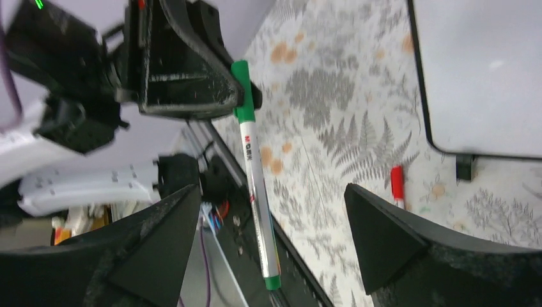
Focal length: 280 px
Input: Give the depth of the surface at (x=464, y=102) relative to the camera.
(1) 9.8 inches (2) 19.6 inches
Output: 1
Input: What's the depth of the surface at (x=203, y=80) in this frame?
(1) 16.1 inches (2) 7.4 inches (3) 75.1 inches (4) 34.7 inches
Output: 2
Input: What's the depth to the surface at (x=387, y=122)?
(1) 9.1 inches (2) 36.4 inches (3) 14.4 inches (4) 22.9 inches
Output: 3
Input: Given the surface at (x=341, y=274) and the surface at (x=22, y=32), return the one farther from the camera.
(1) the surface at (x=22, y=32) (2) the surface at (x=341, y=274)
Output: 2
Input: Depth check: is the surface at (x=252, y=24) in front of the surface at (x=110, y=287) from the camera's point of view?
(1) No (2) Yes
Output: 1
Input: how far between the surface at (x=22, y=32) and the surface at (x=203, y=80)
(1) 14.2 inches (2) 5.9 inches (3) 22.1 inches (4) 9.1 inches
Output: 2
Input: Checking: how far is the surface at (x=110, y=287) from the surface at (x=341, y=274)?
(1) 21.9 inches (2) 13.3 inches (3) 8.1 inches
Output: 2
